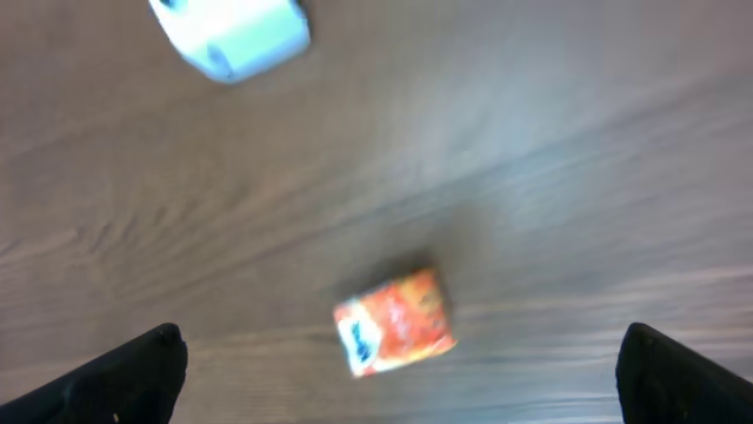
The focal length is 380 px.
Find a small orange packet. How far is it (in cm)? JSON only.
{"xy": [394, 323], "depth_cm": 26.2}
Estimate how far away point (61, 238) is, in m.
0.360
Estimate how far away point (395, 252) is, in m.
0.290
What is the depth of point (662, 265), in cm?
25.1
